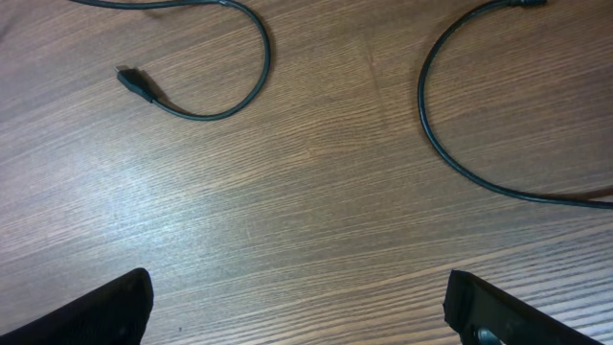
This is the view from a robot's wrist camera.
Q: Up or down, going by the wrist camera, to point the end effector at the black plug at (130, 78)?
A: Up.
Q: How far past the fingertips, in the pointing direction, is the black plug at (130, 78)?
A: ~9.6 inches.
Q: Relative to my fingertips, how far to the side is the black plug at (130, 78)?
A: Left by 6.8 inches.
